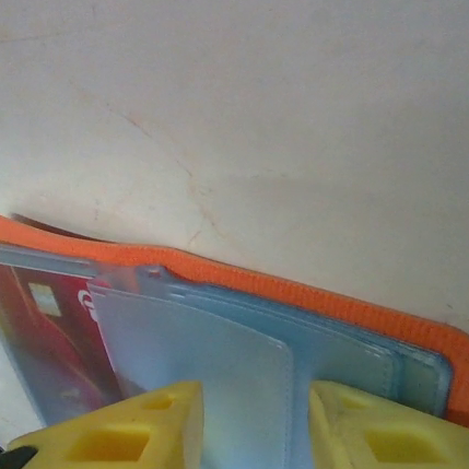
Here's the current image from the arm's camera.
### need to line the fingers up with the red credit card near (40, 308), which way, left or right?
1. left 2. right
1

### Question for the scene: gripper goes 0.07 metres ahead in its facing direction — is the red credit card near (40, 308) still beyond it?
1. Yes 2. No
2

